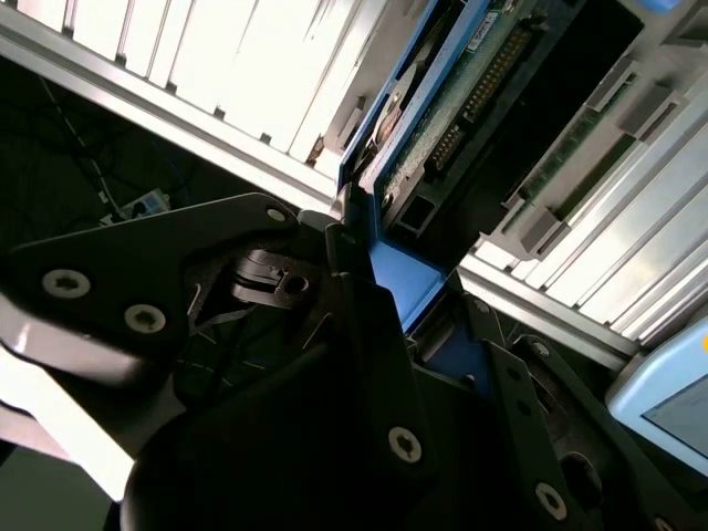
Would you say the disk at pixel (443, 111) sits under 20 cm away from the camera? Yep
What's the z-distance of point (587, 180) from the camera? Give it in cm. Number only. 33.7
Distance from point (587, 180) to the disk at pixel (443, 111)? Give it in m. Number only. 0.261
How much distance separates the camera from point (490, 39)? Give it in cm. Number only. 11.7
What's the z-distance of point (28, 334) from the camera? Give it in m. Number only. 0.062
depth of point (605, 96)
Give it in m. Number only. 0.292
